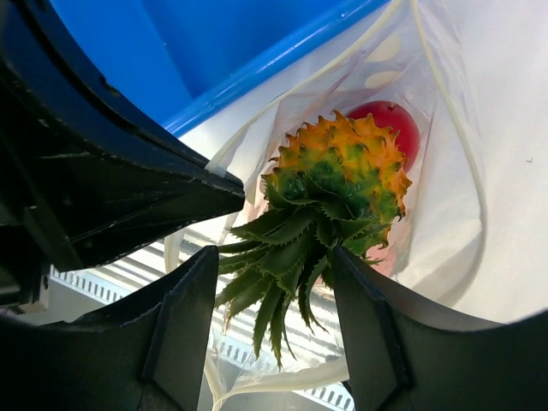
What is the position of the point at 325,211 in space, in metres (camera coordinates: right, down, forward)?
(0.026, 0.001, 0.181)

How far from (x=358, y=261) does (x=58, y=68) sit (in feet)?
0.360

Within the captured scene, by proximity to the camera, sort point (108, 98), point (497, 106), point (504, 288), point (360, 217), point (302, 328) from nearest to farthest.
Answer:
point (108, 98), point (360, 217), point (497, 106), point (504, 288), point (302, 328)

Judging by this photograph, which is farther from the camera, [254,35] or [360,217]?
[254,35]

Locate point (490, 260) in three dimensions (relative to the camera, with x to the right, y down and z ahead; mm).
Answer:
(222, 54, 347)

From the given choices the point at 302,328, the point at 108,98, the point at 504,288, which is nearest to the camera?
the point at 108,98

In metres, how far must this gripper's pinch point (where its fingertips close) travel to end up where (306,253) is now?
0.030

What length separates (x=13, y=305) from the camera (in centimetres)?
11.3

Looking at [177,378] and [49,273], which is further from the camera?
[49,273]

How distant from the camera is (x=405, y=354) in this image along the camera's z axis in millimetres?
65

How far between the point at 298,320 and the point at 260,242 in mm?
270

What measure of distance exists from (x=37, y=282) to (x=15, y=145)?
0.188ft

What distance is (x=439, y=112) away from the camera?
13.00 inches

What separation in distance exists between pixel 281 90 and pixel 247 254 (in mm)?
246

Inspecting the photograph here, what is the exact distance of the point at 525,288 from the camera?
1.128ft

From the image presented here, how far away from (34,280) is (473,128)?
364 millimetres

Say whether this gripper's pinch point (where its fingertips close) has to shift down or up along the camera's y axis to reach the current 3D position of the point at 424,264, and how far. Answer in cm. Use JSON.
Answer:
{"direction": "down", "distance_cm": 4.1}

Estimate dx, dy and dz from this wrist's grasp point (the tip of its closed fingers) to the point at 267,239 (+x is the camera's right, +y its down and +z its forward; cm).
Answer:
(-0.3, -0.4, 1.8)

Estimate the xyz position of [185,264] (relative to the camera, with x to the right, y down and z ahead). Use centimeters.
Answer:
(-3.2, 1.9, 11.8)

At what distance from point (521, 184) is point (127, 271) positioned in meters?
0.482

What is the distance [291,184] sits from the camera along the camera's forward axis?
19.5 cm

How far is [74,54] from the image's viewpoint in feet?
0.332

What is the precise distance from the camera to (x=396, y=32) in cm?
31.7

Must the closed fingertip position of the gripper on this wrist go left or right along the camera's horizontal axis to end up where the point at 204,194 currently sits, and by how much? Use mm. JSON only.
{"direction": "left", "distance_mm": 31}

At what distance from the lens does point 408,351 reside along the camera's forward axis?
6.3cm

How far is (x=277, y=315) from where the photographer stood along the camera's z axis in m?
0.167

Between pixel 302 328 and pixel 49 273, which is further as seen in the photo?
pixel 302 328
